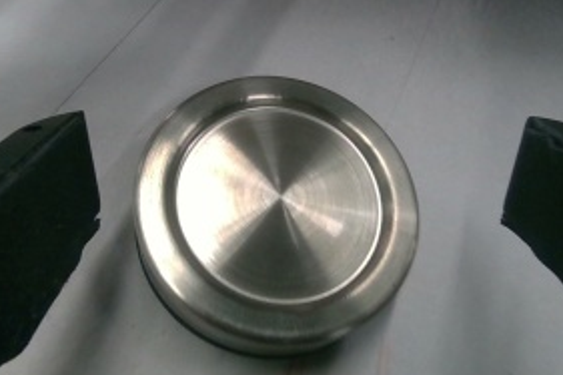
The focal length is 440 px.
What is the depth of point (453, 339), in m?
0.119
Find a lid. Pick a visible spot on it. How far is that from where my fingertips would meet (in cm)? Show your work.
Where the fingertips would meet: at (293, 153), depth ≈ 10.8 cm
Lid: at (279, 223), depth ≈ 10.7 cm
Forward = object depth - fingertip depth = 10.7 - 10.8 = -0.1 cm
Right of the fingertips ≈ -0.4 cm
Down from the fingertips ≈ 1.7 cm
Straight-line distance = √(forward² + right² + down²) = √((-0.1)² + (-0.4)² + 1.7²) = 1.7 cm
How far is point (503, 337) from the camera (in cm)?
12.2
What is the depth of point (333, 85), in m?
0.152
